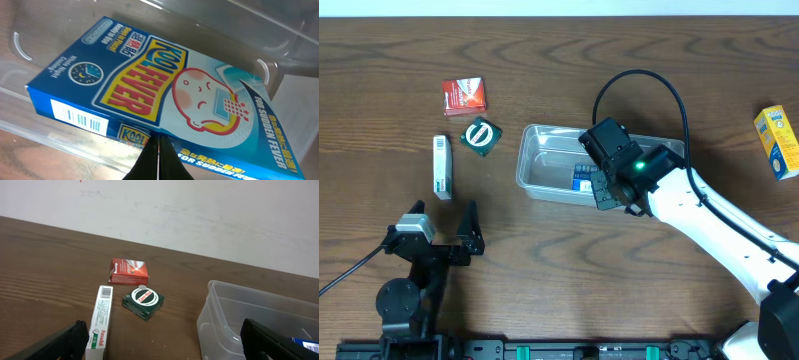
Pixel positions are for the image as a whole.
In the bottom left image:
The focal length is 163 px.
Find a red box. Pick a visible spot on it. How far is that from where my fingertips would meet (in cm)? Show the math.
Where the fingertips would meet: pixel (159, 328), depth ≈ 9.5 cm
Red box: pixel (129, 271), depth ≈ 38.1 cm
Forward = object depth - fingertip depth = 38.1 - 9.5 = 28.6 cm
Right of the fingertips ≈ -7.4 cm
Down from the fingertips ≈ -3.0 cm
Distance = √(forward² + right² + down²) = √(28.6² + (-7.4)² + (-3.0)²) = 29.7 cm
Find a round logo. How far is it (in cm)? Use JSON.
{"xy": [143, 301], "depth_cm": 32.0}
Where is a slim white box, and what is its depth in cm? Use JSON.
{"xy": [101, 322], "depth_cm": 22.6}
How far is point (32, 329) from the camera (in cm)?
24.6
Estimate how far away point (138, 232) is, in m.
0.59
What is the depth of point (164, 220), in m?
0.57
